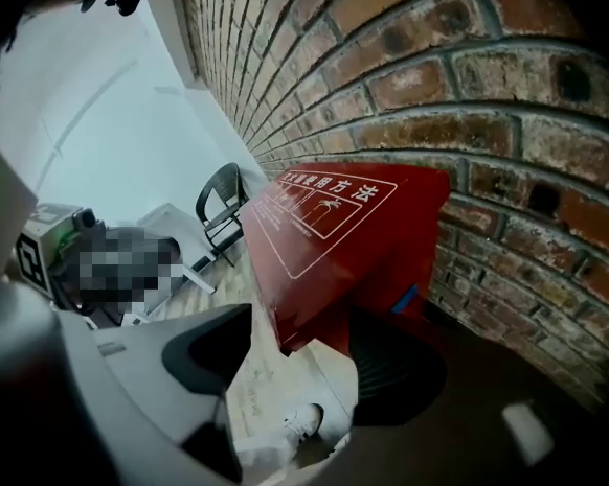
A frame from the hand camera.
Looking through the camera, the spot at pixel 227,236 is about 1.53 meters away.
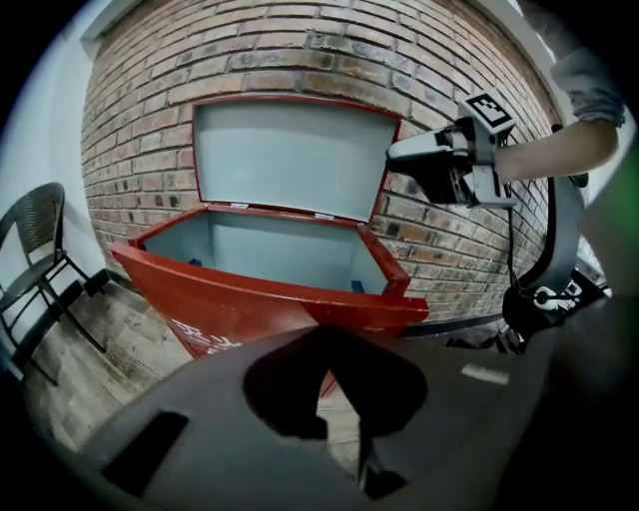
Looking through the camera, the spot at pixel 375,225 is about 0.37 meters away.
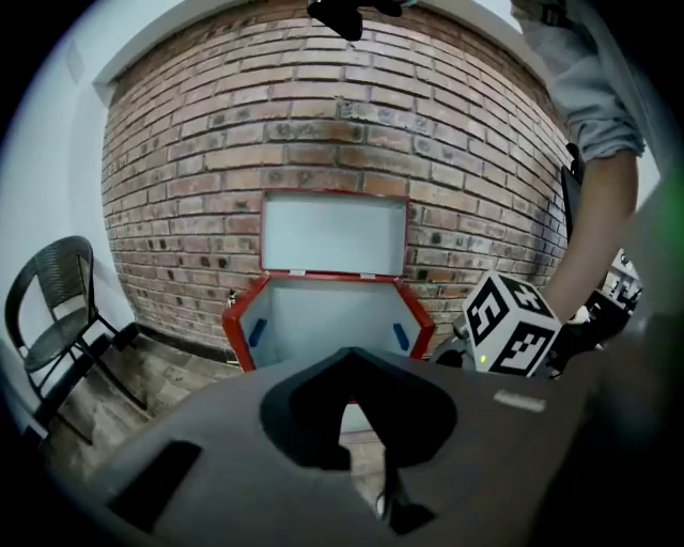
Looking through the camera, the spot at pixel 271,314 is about 0.42 meters away.
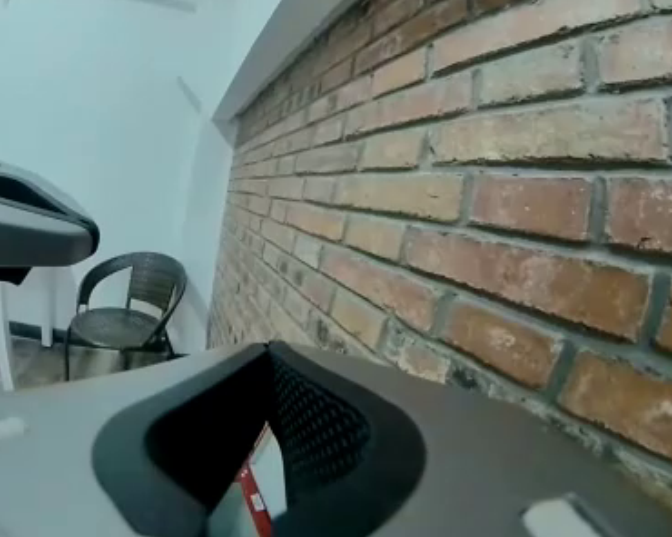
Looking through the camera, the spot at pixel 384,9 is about 0.34 meters away.
